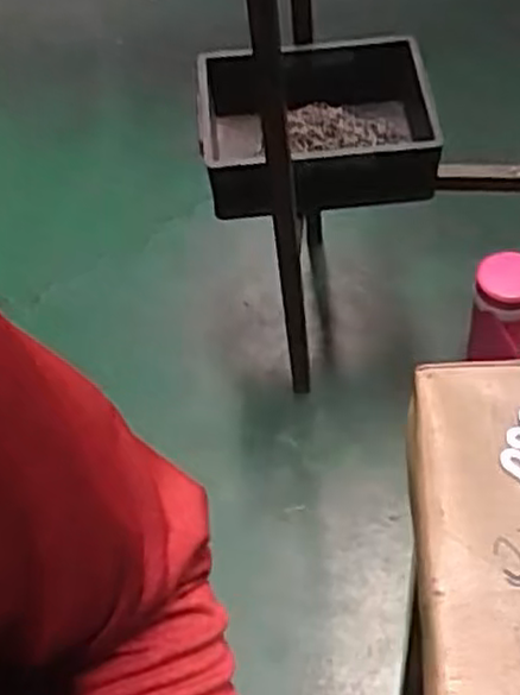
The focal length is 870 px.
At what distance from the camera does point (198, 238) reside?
1.87 meters

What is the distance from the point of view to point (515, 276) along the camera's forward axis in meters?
1.37

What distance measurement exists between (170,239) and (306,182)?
739mm

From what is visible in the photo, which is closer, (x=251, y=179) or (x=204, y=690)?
(x=204, y=690)

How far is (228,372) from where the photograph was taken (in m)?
1.68

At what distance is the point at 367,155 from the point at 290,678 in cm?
76.0

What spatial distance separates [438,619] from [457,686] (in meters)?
0.04

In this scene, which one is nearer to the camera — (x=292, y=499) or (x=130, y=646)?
(x=130, y=646)

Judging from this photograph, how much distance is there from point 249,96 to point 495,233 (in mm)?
608

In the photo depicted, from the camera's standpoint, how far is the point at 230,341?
5.649 feet

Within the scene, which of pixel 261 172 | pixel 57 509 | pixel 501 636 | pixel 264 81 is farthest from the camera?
pixel 264 81

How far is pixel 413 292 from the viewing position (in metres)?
1.69

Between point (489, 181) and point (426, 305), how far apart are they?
0.36 m

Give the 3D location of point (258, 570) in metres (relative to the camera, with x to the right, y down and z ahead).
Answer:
(-0.003, 0.361, 1.390)

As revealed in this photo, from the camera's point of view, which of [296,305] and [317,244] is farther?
[317,244]

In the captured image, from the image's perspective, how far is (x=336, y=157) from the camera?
1.25 meters

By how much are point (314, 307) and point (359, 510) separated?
0.44 meters

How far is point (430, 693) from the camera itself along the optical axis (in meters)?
0.43

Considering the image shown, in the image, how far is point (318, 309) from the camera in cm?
166.8

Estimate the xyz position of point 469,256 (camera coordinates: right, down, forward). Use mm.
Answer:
(424, -185, 1742)

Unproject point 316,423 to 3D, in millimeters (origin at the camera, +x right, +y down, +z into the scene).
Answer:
(98, 132, 1500)

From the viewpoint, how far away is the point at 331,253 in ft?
5.64

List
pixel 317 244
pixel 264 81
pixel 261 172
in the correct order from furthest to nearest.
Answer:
pixel 317 244 → pixel 264 81 → pixel 261 172
